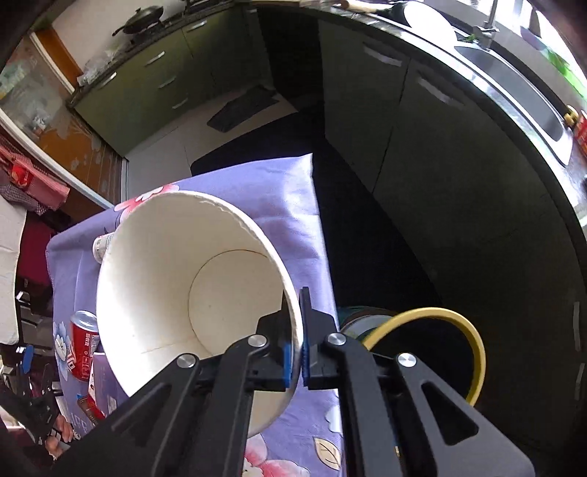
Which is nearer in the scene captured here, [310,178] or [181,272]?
[181,272]

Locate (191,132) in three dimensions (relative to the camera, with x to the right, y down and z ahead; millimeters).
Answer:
(-739, -804, 1397)

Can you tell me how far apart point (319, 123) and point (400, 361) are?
4.194 feet

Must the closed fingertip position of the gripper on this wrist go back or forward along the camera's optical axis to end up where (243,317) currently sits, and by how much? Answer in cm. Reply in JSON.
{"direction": "forward", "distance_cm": 2.8}

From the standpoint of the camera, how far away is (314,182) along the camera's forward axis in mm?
1047

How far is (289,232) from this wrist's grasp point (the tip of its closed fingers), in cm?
12.0

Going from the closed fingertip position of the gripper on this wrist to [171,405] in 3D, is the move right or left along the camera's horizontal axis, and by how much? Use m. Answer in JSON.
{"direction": "left", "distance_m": 0.036}

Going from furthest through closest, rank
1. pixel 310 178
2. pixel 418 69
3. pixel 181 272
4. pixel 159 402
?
pixel 418 69
pixel 310 178
pixel 181 272
pixel 159 402

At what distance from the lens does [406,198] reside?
0.704m

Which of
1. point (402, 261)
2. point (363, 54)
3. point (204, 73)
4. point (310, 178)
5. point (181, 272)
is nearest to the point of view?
point (181, 272)

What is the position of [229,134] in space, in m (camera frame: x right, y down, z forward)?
(-0.410, -0.707, 1.315)

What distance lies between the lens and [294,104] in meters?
1.207

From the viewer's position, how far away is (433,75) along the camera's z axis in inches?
12.06

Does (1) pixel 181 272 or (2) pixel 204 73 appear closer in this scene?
(1) pixel 181 272

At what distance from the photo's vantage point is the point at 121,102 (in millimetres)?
974

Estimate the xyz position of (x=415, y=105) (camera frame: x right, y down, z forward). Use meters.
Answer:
(0.305, -0.337, 0.421)

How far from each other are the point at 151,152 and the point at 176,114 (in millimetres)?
354

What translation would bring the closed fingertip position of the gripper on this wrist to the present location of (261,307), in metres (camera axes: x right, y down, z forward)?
(-0.023, 0.009, 0.024)

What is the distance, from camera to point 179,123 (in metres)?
1.408

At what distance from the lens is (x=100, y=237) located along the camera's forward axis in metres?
0.246

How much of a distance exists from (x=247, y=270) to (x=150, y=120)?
1.741 m

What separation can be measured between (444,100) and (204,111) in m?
1.643

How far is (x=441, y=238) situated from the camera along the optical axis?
602 mm

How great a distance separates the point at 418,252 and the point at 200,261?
846 millimetres

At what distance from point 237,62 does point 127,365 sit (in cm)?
174.6

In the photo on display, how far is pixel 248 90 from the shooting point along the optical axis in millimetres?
1449

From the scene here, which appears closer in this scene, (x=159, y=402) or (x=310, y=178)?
(x=159, y=402)
